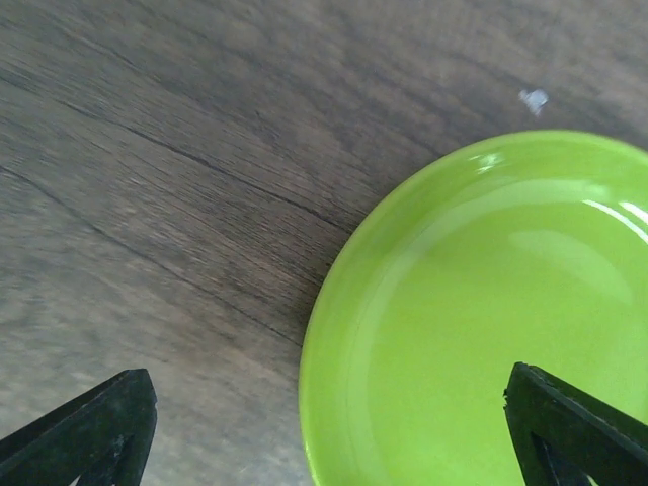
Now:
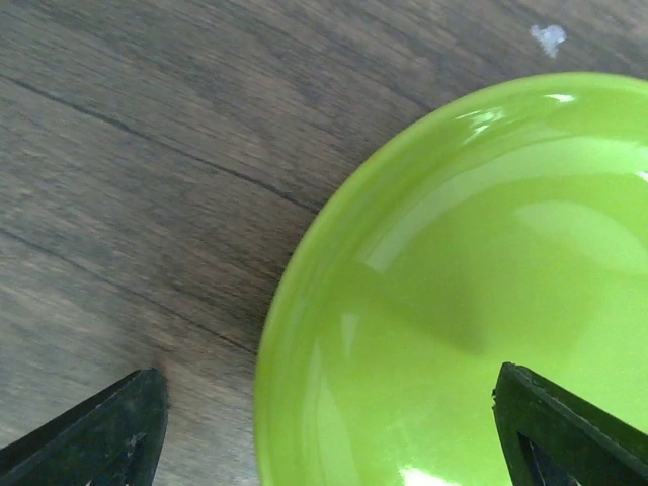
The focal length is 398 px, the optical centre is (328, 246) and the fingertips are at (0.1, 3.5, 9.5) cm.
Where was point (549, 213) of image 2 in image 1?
[536, 238]
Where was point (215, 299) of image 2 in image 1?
[267, 298]
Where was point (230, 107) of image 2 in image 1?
[285, 150]
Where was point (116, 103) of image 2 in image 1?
[201, 146]
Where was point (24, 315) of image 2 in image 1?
[122, 304]
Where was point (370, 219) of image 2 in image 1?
[391, 237]
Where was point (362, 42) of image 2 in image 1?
[387, 102]
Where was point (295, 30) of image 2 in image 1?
[336, 94]
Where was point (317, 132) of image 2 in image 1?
[351, 170]
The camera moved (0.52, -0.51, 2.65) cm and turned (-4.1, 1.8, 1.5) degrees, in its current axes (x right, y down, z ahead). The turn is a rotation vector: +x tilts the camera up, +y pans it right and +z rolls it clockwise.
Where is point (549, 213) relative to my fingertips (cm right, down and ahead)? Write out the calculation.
In image 1: (536, 238)
Lens distortion: small
Corrected for the turn = (536, 238) rotated by (4.1, -1.8, -1.5) degrees = (521, 205)
Disparity in x = 521 - 549 = -28 px
Pixels from centre = 521 - 328 = 193 px
Depth = (focal length * move right - pixels from centre * move ahead) / disparity = (398 * 0.52 - 193 * 2.65) / (-28) = (206.96 - 511.45) / (-28) = -304.49 / (-28) = 10.9 cm
Right of the camera = (x - centre x) * depth / focal length = (549 - 328) * 10.9 / 398 = 6.1 cm
Down from the camera = (y - centre y) * depth / focal length = (213 - 246) * 10.9 / 398 = -0.9 cm
Offset = (right, down, depth) - fingertips = (6.1, -0.9, 10.9) - (0.1, 3.5, 9.5) = (6.0, -4.4, 1.4) cm
Between the fingers? no
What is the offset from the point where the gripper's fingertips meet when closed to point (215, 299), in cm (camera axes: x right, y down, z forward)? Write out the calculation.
In image 1: (267, 298)
Lens distortion: small
Corrected for the turn = (267, 298) rotated by (4.1, -1.8, -1.5) degrees = (256, 271)
Disparity in x = 256 - 215 = 41 px
Pixels from centre = 256 - 328 = -72 px
Depth = (focal length * move right - pixels from centre * move ahead) / disparity = (398 * 0.52 - (-72) * 2.65) / 41 = (206.96 - (-190.8)) / 41 = 397.76 / 41 = 9.7 cm
Right of the camera = (x - centre x) * depth / focal length = (215 - 328) * 9.7 / 398 = -2.8 cm
Down from the camera = (y - centre y) * depth / focal length = (299 - 246) * 9.7 / 398 = 1.3 cm
Offset = (right, down, depth) - fingertips = (-2.8, 1.3, 9.7) - (0.1, 3.5, 9.5) = (-2.9, -2.2, 0.2) cm
Between the fingers? no
